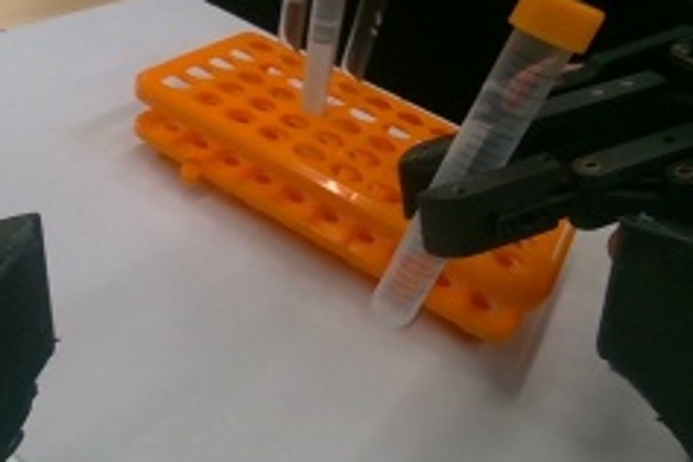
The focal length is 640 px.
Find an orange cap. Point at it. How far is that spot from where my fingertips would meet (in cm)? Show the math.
Where the fingertips would meet: pixel (316, 245), depth ≈ 11.2 cm
Orange cap: pixel (551, 16), depth ≈ 15.7 cm
Ahead = object depth - fingertip depth = 15.7 - 11.2 = 4.5 cm
Right of the fingertips ≈ 6.3 cm
Down from the fingertips ≈ -5.6 cm
Distance = √(ahead² + right² + down²) = √(4.5² + 6.3² + (-5.6)²) = 9.6 cm
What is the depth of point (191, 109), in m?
0.347
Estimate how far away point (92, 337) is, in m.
0.274
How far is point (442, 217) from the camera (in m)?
0.181
